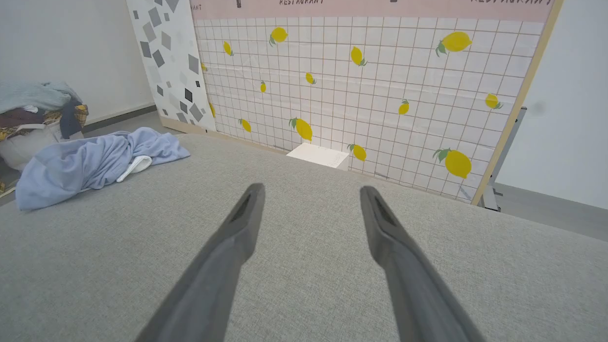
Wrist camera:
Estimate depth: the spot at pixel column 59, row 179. 34.5 cm
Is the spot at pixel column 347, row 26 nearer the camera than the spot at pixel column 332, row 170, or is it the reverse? the spot at pixel column 332, row 170
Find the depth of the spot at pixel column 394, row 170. 91.3 cm
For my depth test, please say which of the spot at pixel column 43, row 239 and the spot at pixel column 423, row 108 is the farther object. the spot at pixel column 423, row 108
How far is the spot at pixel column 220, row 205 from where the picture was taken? 35.4 cm
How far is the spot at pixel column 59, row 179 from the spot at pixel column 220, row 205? 24.5 cm
